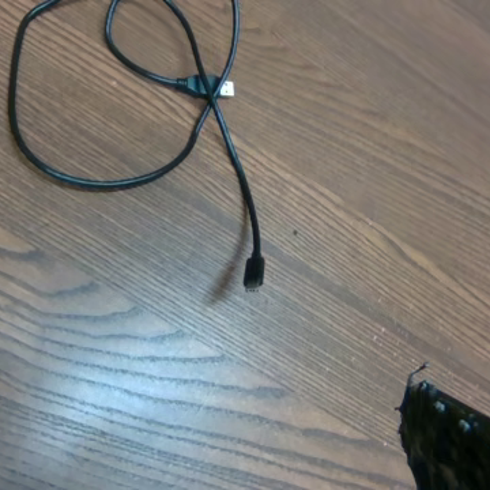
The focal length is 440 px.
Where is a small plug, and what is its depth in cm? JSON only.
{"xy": [255, 266], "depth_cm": 28.2}
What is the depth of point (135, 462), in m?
0.245
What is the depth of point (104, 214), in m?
0.288
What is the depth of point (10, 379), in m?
0.238
